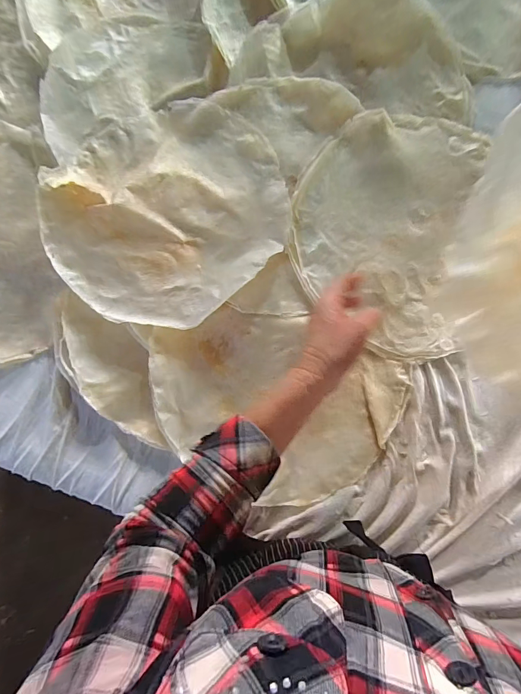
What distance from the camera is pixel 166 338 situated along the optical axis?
468 mm

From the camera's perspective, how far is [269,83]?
0.524 m

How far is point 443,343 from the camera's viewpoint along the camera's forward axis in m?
0.489

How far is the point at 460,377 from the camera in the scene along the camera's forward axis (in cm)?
48.6

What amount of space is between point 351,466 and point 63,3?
0.792m

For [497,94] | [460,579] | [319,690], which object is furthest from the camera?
[497,94]

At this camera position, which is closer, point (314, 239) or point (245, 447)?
point (245, 447)

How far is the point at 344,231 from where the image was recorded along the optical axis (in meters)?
0.502

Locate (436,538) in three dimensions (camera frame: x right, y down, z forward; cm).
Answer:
(21.8, 23.7, 44.3)

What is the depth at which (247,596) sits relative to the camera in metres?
0.213

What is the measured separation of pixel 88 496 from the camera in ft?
1.471

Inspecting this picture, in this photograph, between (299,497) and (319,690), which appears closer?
(319,690)

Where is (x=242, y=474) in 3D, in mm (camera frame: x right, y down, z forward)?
(-15, 109, 304)

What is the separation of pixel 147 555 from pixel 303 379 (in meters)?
0.181

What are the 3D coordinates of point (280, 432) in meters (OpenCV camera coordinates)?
(0.018, 0.080, 0.331)

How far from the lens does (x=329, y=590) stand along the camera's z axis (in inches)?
9.10

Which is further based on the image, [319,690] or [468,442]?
[468,442]

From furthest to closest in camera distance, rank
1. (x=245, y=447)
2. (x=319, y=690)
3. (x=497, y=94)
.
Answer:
1. (x=497, y=94)
2. (x=245, y=447)
3. (x=319, y=690)

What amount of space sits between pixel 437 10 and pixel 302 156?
295 mm

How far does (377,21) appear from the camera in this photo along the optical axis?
1.686 feet

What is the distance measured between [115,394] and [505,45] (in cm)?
76.8

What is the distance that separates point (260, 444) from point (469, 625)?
0.193 m

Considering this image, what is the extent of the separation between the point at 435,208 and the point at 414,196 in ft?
0.115
